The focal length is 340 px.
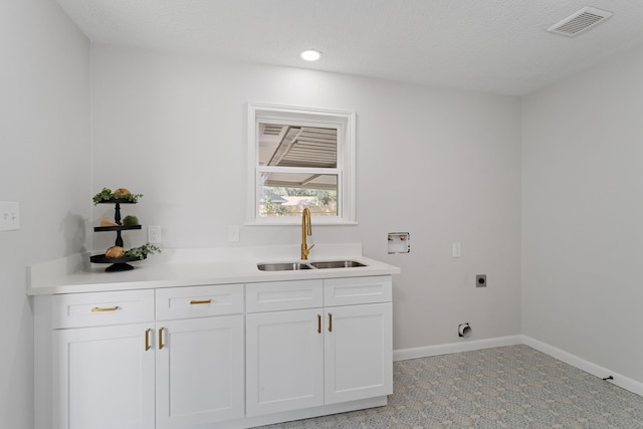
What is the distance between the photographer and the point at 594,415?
7.08ft

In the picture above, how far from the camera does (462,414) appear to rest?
2.16 metres

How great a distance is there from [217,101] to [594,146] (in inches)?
116

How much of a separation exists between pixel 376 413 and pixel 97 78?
2913mm

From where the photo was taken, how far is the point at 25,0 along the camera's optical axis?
1.63 meters

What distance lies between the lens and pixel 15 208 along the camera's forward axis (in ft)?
5.12

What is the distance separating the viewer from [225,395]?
196 centimetres

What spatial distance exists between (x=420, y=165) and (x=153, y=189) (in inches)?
86.3

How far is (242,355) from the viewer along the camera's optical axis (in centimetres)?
199

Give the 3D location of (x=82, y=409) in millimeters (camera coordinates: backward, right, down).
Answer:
(-1755, -1225, 1000)

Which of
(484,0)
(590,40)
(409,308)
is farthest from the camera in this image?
(409,308)

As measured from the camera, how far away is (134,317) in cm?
182

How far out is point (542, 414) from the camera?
85.2 inches

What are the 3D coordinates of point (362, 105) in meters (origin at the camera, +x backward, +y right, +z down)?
(-2.90, 0.35, -0.92)

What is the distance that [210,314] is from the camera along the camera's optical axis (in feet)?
6.36

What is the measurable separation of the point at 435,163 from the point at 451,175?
0.20m

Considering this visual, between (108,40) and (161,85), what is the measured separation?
16.2 inches

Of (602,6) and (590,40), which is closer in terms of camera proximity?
(602,6)

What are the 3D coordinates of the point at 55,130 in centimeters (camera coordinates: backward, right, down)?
(-190, -148, -47)

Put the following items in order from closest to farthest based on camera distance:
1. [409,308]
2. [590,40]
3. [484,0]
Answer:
1. [484,0]
2. [590,40]
3. [409,308]

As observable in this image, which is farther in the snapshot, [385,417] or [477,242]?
[477,242]

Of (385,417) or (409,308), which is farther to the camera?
(409,308)

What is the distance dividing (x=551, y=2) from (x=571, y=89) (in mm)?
1313
